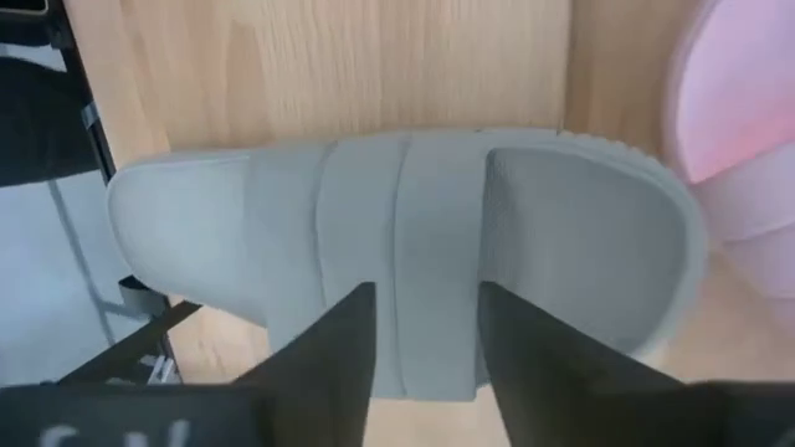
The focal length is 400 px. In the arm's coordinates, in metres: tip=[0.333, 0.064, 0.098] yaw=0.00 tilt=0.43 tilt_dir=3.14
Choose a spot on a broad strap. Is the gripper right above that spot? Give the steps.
Broad strap: at (416, 248)
Where the gripper would land: (451, 269)
Error right in the picture ≈ -0.012 m
Error up in the picture ≈ 0.005 m
Picture right, in the arm's axes = (cos(yaw), sin(yaw)) = (cos(0.00), sin(0.00)) = (1.000, 0.000)
Picture up, in the arm's axes = (-sin(yaw), cos(yaw)) = (0.000, 1.000)
Move = error right × picture right + error up × picture up = -0.012 × (1.000, 0.000) + 0.005 × (0.000, 1.000) = (-0.012, 0.005) m
Target = tip + move = (0.333, 0.064) + (-0.012, 0.005) = (0.321, 0.069) m
Length of the move = √((-0.012)² + 0.005²) = 0.013 m
Lined up (within 0.02 m)? 0.013 < 0.02, so yes
